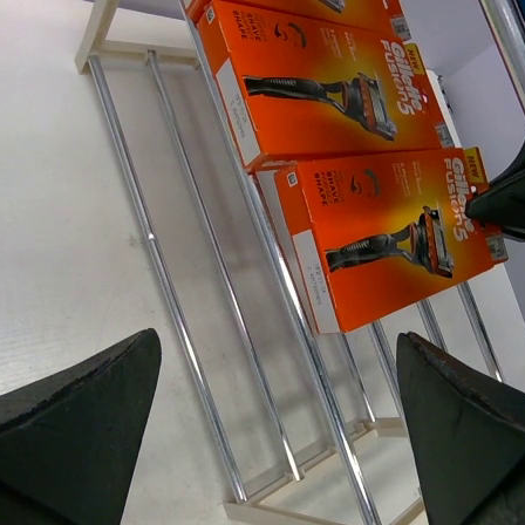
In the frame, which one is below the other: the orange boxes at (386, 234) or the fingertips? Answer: The fingertips appear below the orange boxes at (386, 234) in the frame.
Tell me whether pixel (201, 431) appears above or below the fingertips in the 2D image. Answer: Pixel (201, 431) appears below the fingertips in the 2D image.
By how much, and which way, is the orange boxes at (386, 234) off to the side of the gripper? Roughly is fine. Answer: Probably 6 centimetres right.
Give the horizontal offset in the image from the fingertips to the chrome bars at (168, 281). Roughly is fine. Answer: Roughly 12 centimetres left for the chrome bars at (168, 281).
